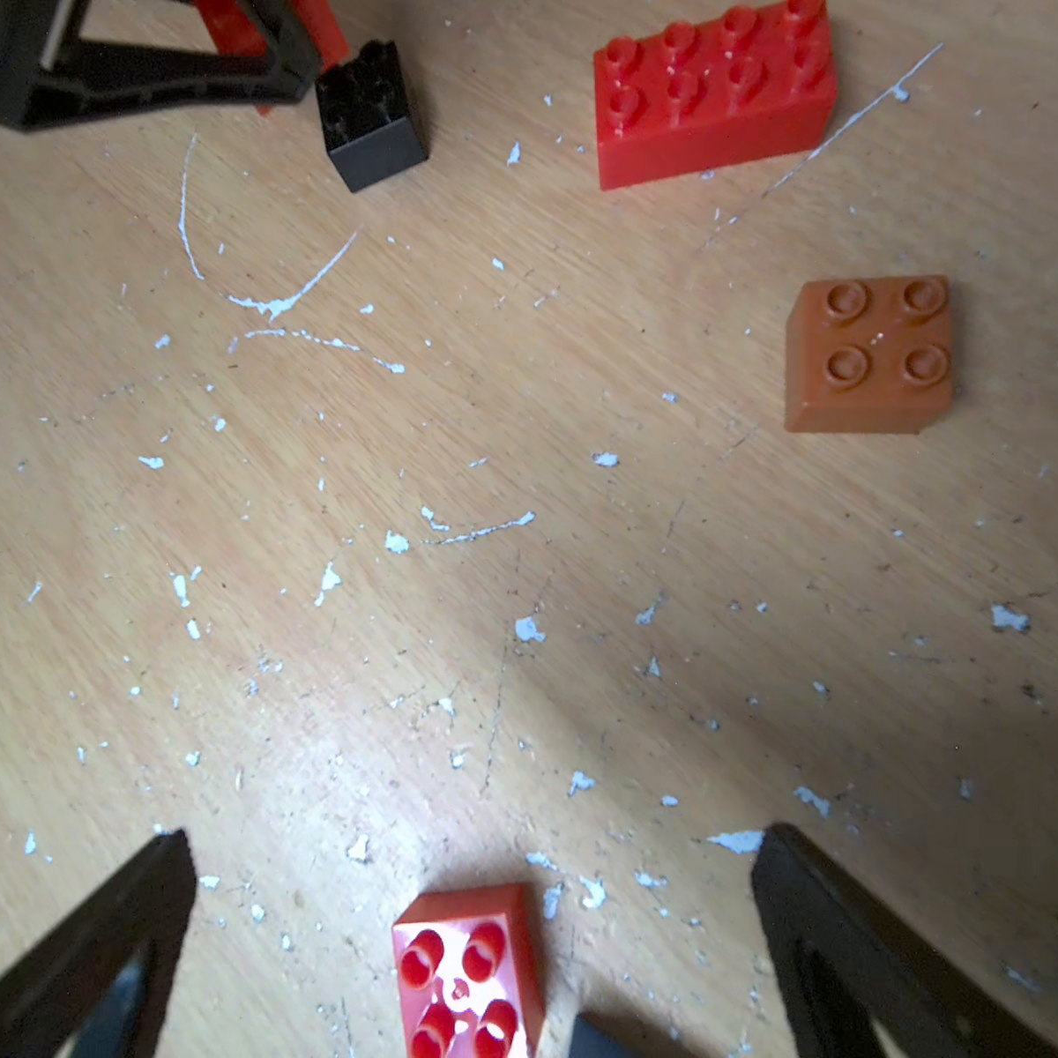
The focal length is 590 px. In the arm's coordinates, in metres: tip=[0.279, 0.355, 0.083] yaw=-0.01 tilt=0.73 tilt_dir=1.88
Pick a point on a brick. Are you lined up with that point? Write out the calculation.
Brick: at (715, 93)
Where the gripper would land if lowered straight down: (533, 780)
Gap right in the image ≈ 0.059 m
Gap up in the image ≈ 0.178 m
Image right, in the arm's axes = (cos(yaw), sin(yaw)) = (cos(-0.01), sin(-0.01)) = (1.000, -0.010)
Image up, in the arm's axes = (-sin(yaw), cos(yaw)) = (0.010, 1.000)
Move = gap right × image right + gap up × image up = 0.059 × (1.000, -0.010) + 0.178 × (0.010, 1.000) = (0.061, 0.177) m
Goal = tip + move = (0.279, 0.355) + (0.061, 0.177) = (0.340, 0.532) m
Length of the move = √(0.061² + 0.177²) = 0.187 m
Lined up (within 0.02 m)? 0.187 ≥ 0.02, so no
